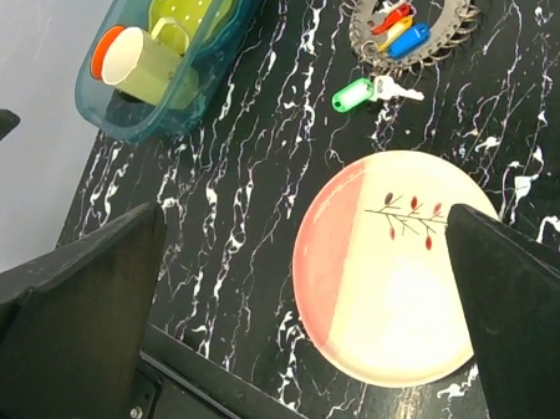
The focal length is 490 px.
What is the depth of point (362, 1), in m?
0.57
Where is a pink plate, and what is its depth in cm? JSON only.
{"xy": [375, 289], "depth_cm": 44.4}
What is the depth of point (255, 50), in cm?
65.3
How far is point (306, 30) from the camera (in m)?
0.61
